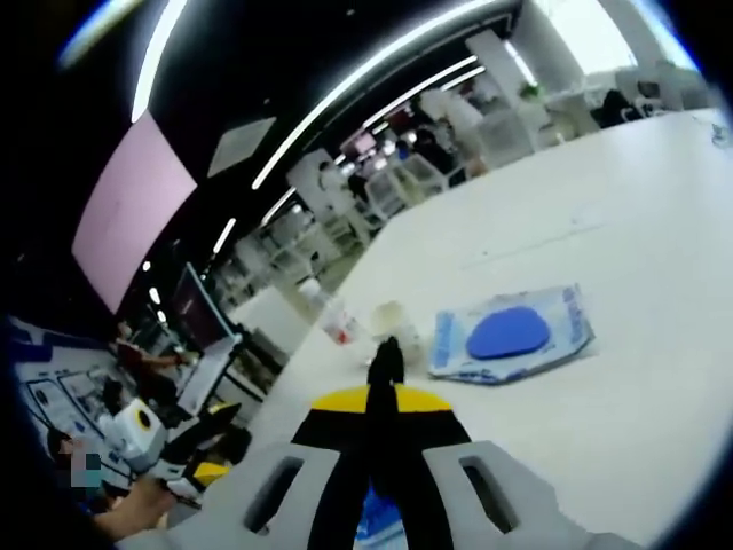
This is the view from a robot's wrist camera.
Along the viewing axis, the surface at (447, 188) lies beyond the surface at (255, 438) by 5.6 ft.
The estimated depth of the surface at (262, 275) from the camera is 16.7 ft.
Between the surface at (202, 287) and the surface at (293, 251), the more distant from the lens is the surface at (293, 251).
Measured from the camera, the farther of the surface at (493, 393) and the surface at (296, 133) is the surface at (296, 133).
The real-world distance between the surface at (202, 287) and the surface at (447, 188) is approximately 7.1 ft.
